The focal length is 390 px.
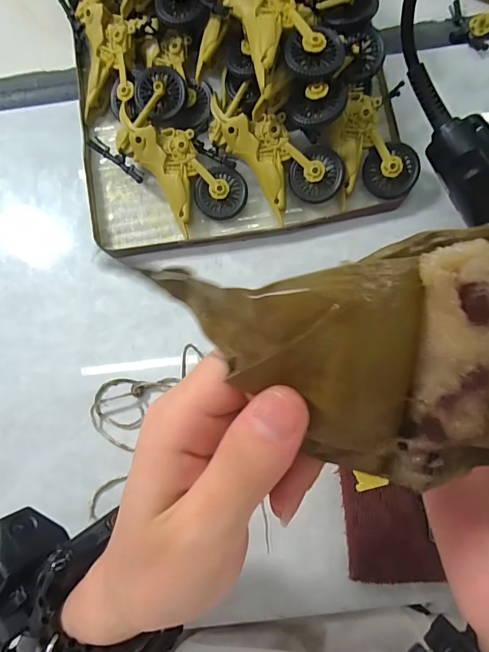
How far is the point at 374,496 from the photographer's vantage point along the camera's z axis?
256mm

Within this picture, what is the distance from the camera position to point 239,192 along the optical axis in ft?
0.94

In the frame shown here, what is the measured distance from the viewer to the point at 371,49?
0.893ft

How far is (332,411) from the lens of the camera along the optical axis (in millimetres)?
109

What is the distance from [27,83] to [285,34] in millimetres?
231

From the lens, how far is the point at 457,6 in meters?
0.31

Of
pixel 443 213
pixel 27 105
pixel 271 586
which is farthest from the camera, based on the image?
pixel 27 105

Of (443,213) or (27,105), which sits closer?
(443,213)

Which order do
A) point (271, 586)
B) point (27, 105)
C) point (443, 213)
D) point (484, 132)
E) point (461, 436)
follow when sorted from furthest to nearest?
1. point (27, 105)
2. point (443, 213)
3. point (271, 586)
4. point (484, 132)
5. point (461, 436)

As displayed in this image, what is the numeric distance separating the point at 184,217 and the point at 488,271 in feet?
0.74

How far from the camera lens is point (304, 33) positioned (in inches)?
9.41

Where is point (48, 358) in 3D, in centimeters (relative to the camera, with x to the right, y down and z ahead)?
(-14.7, 2.4, 29.0)

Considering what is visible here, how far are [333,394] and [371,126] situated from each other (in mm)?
238

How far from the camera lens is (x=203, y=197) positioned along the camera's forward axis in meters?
0.28

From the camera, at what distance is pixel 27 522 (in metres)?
0.19

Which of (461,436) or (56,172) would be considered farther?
(56,172)

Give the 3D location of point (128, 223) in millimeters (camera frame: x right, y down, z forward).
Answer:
(-90, -79, 298)

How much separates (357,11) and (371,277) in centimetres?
27.5

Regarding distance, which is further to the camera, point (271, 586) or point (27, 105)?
point (27, 105)

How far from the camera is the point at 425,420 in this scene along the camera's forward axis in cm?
11.1

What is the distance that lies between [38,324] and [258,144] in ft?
0.70

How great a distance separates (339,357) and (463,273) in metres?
0.04

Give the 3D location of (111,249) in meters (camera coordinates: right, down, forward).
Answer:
(-0.103, -0.059, 0.298)
